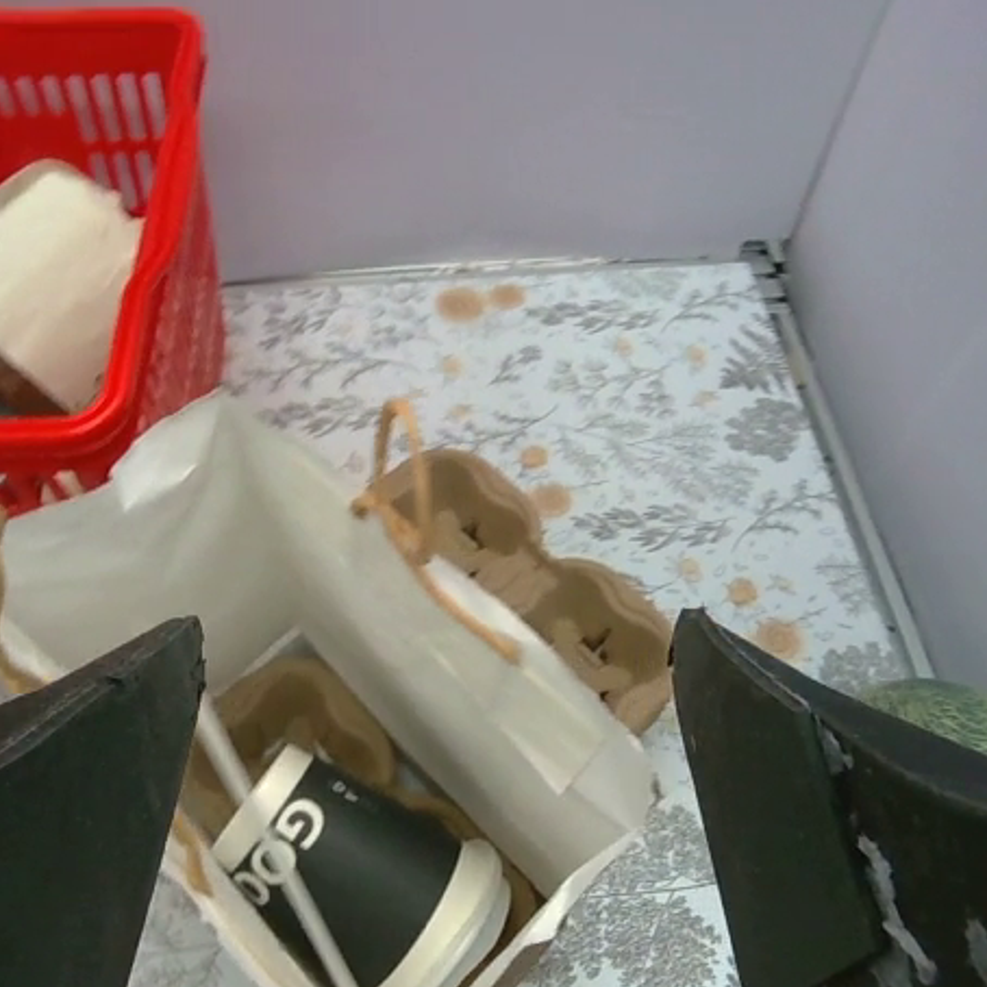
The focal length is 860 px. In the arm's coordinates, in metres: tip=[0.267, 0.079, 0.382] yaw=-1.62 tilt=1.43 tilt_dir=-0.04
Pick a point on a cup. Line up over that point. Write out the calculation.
Cup: pixel (411, 898)
Spot straight below the gripper: (451, 892)
Error right in the image ≈ -0.017 m
Error up in the image ≈ -0.003 m
Image right, in the arm's axes = (cos(yaw), sin(yaw)) = (cos(-1.62), sin(-1.62)) = (-0.049, -0.999)
Image up, in the arm's axes = (-sin(yaw), cos(yaw)) = (0.999, -0.049)
Move = error right × image right + error up × image up = -0.017 × (-0.049, -0.999) + (-0.003) × (0.999, -0.049) = (-0.002, 0.017) m
Goal = tip + move = (0.267, 0.079) + (-0.002, 0.017) = (0.265, 0.096) m
Distance to move = √((-0.002)² + 0.017²) = 0.017 m
Lined up already (within 0.02 m)? 0.017 < 0.02, so yes
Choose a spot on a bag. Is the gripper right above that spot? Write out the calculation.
Bag: pixel (222, 525)
Spot straight below the gripper: (451, 892)
Error right in the image ≈ -0.094 m
Error up in the image ≈ 0.127 m
Image right, in the arm's axes = (cos(yaw), sin(yaw)) = (cos(-1.62), sin(-1.62)) = (-0.049, -0.999)
Image up, in the arm's axes = (-sin(yaw), cos(yaw)) = (0.999, -0.049)
Move = error right × image right + error up × image up = -0.094 × (-0.049, -0.999) + 0.127 × (0.999, -0.049) = (0.131, 0.088) m
Goal = tip + move = (0.267, 0.079) + (0.131, 0.088) = (0.398, 0.167) m
Distance to move = √(0.131² + 0.088²) = 0.158 m
Lined up (within 0.02 m)? 0.158 ≥ 0.02, so no
